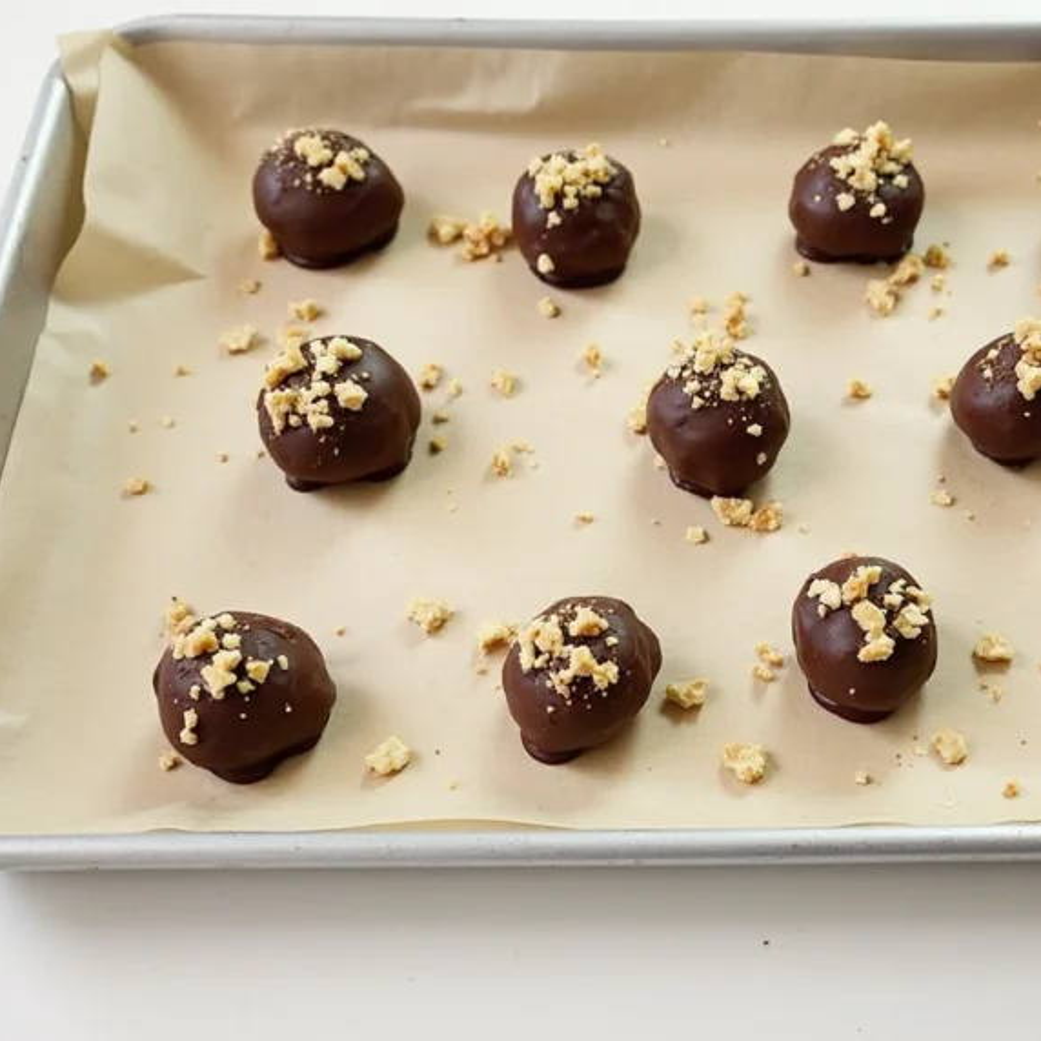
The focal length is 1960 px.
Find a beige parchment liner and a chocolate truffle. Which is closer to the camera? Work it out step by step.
Beige parchment liner: at (528, 541), depth ≈ 41.6 cm
Chocolate truffle: at (242, 694), depth ≈ 37.1 cm
Depths: 37.1 < 41.6
Closer to the camera: chocolate truffle
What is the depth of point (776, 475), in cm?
42.7
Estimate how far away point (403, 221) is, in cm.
47.0
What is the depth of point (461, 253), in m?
0.465
